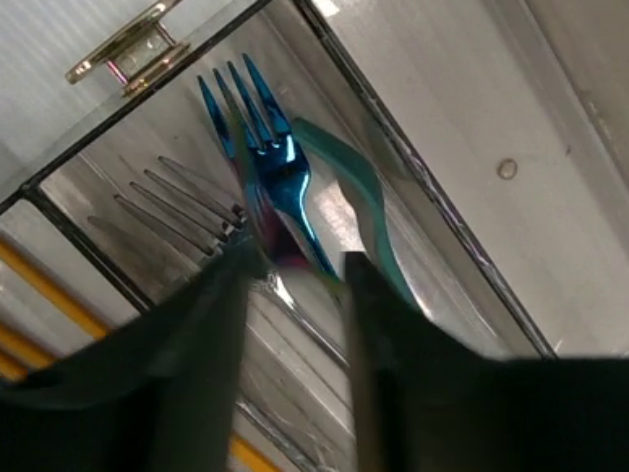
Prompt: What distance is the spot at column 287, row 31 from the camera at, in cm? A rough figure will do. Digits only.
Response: 21

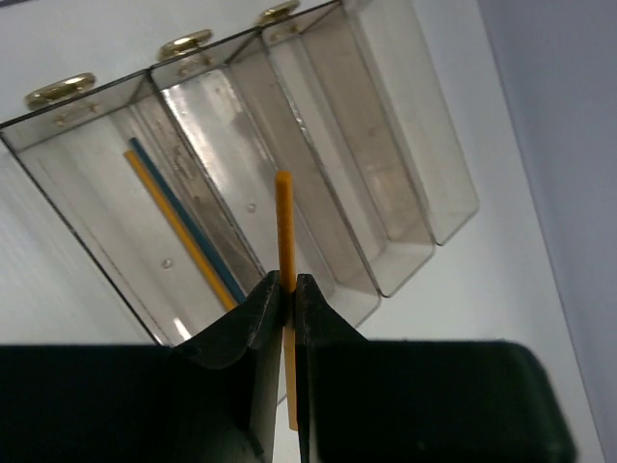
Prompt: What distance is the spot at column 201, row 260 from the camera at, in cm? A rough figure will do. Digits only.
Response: 28

